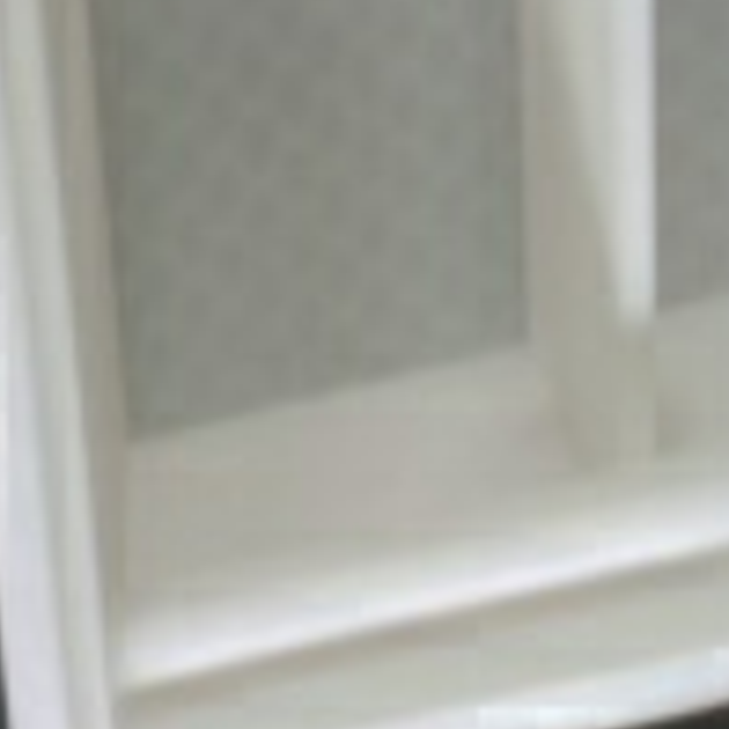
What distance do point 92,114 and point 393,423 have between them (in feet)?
0.169

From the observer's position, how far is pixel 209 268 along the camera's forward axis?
0.568 ft

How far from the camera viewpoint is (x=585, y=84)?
0.490ft

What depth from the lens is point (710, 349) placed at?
7.09 inches

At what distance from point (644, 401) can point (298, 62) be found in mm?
56

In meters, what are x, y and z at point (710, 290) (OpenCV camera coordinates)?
(0.052, -0.007, 0.189)

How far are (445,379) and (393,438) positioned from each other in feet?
0.042

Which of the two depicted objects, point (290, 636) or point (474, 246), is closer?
point (290, 636)

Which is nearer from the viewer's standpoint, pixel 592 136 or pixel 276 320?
pixel 592 136

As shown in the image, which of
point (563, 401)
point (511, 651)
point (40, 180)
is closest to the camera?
point (40, 180)

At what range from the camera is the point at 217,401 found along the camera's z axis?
17.8cm

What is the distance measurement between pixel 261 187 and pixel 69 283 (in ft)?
0.193

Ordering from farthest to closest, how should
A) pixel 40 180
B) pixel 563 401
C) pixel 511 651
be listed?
pixel 563 401 > pixel 511 651 > pixel 40 180

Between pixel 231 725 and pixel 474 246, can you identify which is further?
pixel 474 246

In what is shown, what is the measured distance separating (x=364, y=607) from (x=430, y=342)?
0.055m

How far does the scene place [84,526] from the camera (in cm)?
11.9

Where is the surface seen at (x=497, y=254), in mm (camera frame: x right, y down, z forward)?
(20, -10, 181)

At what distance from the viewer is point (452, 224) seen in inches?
7.05

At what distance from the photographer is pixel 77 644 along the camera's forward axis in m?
0.120

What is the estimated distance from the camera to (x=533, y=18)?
0.169 m

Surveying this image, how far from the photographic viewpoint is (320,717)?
0.421 feet

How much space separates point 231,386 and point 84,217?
4.2cm

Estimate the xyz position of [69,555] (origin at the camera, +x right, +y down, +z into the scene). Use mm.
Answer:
(-30, 11, 118)
